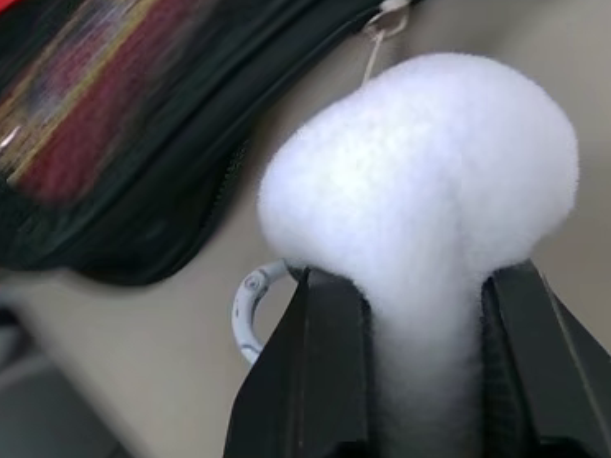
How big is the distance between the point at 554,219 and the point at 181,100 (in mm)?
90

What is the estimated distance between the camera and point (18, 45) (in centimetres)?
16.2

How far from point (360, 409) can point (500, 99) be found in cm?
4.1

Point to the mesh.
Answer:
[110,25]

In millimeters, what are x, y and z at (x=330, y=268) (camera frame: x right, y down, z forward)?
(3, 5, 75)

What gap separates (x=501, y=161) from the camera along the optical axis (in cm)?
7.5

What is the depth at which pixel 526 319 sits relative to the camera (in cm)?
6.8

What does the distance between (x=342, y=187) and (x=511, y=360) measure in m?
0.026

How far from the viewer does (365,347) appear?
2.65 inches

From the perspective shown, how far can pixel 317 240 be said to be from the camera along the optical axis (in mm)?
76

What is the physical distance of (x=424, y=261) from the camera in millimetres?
72

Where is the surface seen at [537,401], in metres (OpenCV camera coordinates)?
(0.022, 0.017, 0.062)

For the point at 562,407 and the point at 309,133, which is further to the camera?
the point at 309,133

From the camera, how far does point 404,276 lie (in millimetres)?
72

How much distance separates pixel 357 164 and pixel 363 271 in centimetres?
1.2

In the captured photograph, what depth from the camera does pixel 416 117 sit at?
0.076 m
